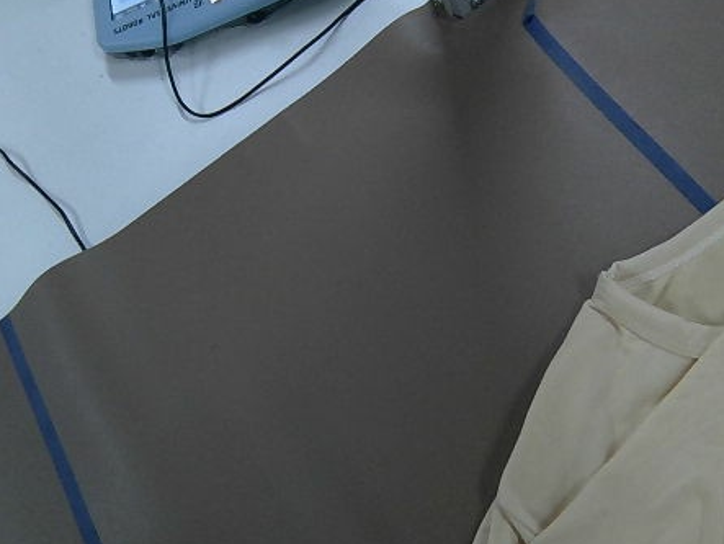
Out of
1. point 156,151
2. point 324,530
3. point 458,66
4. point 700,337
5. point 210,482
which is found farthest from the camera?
point 156,151

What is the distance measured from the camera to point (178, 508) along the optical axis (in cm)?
43.8

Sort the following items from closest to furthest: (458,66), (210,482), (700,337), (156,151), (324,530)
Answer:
(700,337) < (324,530) < (210,482) < (458,66) < (156,151)

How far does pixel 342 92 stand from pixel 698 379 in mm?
285

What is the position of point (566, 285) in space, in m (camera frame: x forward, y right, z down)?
(0.413, 0.113, 0.007)

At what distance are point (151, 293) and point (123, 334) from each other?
32 millimetres

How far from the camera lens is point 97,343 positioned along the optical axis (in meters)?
0.498

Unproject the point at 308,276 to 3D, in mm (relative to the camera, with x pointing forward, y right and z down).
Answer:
(467, -33, 3)

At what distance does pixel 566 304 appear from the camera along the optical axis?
0.409 metres

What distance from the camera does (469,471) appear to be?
394 mm

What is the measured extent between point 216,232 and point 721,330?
309 mm

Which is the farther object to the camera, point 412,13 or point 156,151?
point 156,151

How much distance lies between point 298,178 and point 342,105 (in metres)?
0.058

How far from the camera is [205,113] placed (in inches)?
26.38

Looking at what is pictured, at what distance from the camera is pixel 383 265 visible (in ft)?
1.486

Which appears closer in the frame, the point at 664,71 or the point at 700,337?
the point at 700,337

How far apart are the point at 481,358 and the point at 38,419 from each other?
288 millimetres

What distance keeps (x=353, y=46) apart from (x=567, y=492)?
0.423 m

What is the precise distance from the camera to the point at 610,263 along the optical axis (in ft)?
1.345

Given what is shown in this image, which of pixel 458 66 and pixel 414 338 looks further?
pixel 458 66

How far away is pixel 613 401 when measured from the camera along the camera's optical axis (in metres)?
0.382

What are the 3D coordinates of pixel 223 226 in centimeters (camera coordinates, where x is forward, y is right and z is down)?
(50.0, -9.1, -3.0)

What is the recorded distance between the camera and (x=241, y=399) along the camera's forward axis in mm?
451
